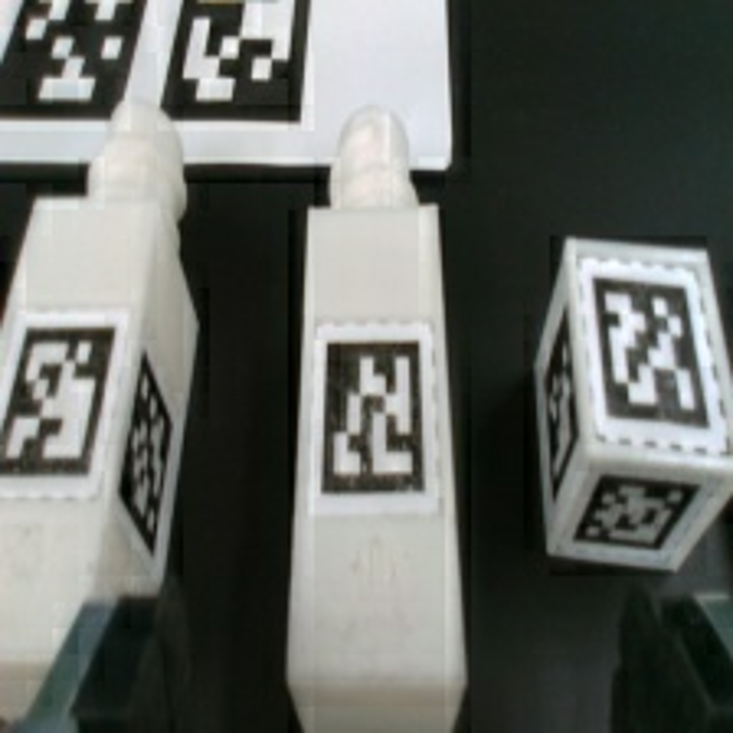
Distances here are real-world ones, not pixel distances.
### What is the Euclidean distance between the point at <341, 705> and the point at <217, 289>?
0.09m

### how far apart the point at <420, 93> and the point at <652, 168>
0.07m

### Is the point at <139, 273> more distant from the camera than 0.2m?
No

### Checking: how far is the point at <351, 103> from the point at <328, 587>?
0.11m

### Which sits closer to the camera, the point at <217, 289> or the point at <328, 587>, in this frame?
The point at <328, 587>

